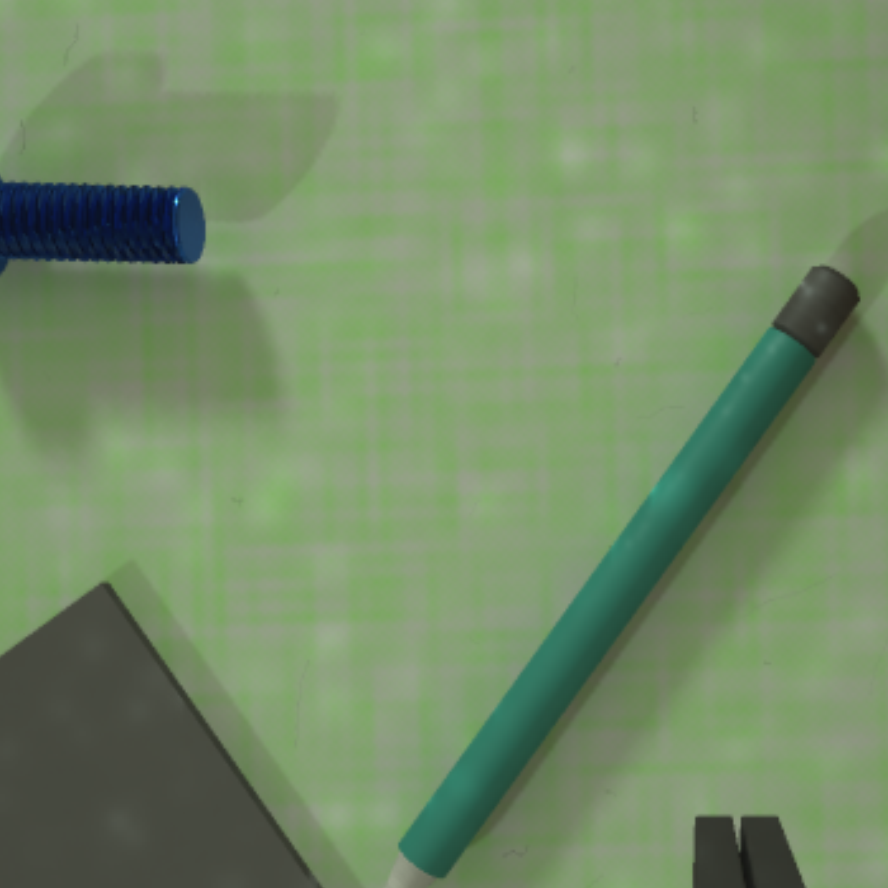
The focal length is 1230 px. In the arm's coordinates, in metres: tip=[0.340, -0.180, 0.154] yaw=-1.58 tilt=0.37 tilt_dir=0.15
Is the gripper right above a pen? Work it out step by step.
Pen: pixel (617, 587)
Spot straight below the gripper: (714, 761)
Error right in the image ~ -0.014 m
Error up in the image ~ 0.028 m
Image right, in the arm's axes = (cos(yaw), sin(yaw)) = (cos(-1.58), sin(-1.58)) = (-0.009, -1.000)
Image up, in the arm's axes = (-sin(yaw), cos(yaw)) = (1.000, -0.009)
Move = error right * image right + error up * image up = -0.014 * (-0.009, -1.000) + 0.028 * (1.000, -0.009) = (0.028, 0.014) m
New position = tip + move = (0.340, -0.180) + (0.028, 0.014) = (0.368, -0.166) m
Distance to move = sqrt(0.028**2 + 0.014**2) = 0.031 m
Lined up (within 0.02 m)? 0.031 >= 0.02, so no
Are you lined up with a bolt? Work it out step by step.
Bolt: pixel (39, 222)
Spot straight below the gripper: (714, 761)
Error right in the image ~ -0.102 m
Error up in the image ~ 0.083 m
Image right, in the arm's axes = (cos(yaw), sin(yaw)) = (cos(-1.58), sin(-1.58)) = (-0.009, -1.000)
Image up, in the arm's axes = (-sin(yaw), cos(yaw)) = (1.000, -0.009)
Move = error right * image right + error up * image up = -0.102 * (-0.009, -1.000) + 0.083 * (1.000, -0.009) = (0.084, 0.101) m
New position = tip + move = (0.340, -0.180) + (0.084, 0.101) = (0.424, -0.079) m
Distance to move = sqrt(0.084**2 + 0.101**2) = 0.131 m
Lined up (within 0.02 m)? 0.131 >= 0.02, so no
